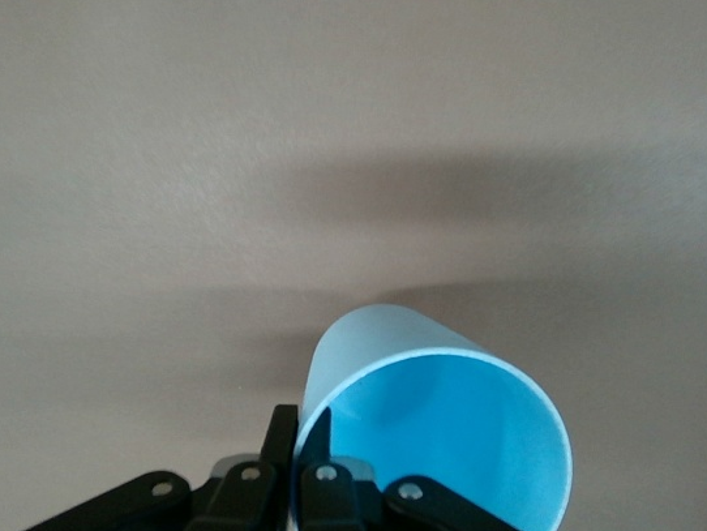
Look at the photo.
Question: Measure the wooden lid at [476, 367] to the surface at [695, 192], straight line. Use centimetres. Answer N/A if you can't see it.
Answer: N/A

Question: Length of the straight line joining the surface at [326, 422] and the surface at [334, 509], in centimetres?
Answer: 4.9

Question: So how far is the surface at [8, 208] from the surface at [637, 58], in centimetres?
Answer: 30.2

Question: Give a pixel on the blue cup, and its distance along the optical axis in centimetres. Answer N/A if you can't see it.
Answer: [433, 429], 21.5 centimetres

